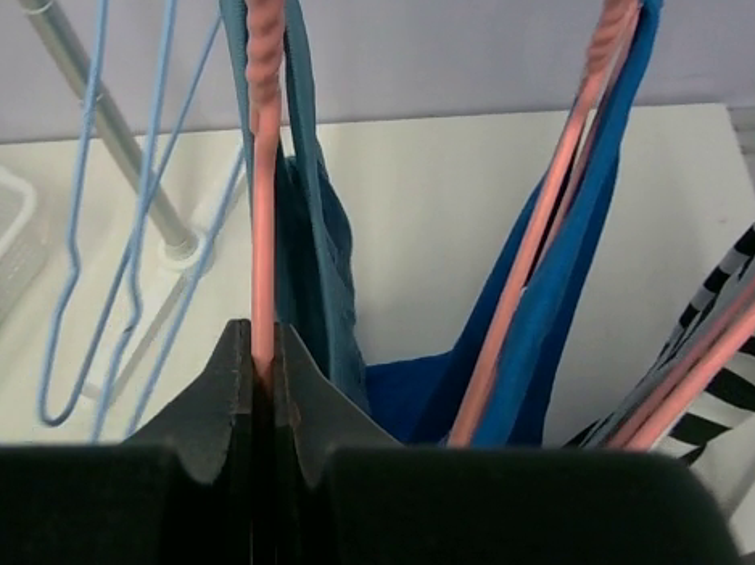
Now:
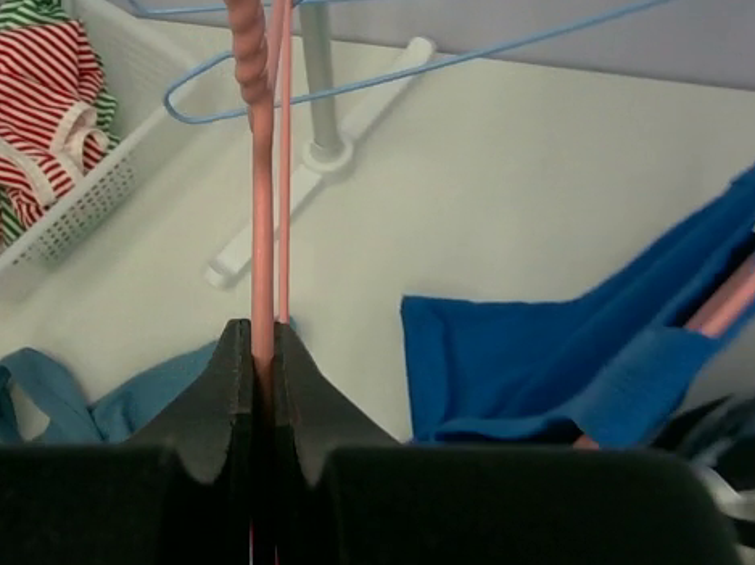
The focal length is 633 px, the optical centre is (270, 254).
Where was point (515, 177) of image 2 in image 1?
[370, 236]
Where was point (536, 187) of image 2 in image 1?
[391, 242]
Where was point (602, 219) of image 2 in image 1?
[458, 261]
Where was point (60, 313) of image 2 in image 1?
out of view
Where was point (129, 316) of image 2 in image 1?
hidden
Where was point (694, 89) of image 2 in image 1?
[519, 117]
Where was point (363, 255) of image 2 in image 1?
hidden
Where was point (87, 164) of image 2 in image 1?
out of view
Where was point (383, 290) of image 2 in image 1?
hidden
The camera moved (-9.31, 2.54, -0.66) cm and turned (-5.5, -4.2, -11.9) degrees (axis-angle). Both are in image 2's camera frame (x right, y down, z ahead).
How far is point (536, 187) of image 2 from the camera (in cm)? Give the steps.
Match in image 1: (391, 242)
Lens distortion: small
Without the rotation = (391, 242) rotated by (5.5, 4.2, 11.9) degrees = (446, 211)
Shift in x = 446 − 536 = -90 px
Pixels from centre = 446 − 270 = 176 px
Depth = (focal length × move right − pixels from centre × move ahead) ÷ shift = (633 × (-9.31) − 176 × (-0.66)) ÷ (-90) = (-5893.23 − (-116.16)) ÷ (-90) = -5777.07 ÷ (-90) = 64.2 cm
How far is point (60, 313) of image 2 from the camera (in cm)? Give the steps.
Match in image 1: out of view, so can't triangulate
Depth by eye ≈ 65.5 cm
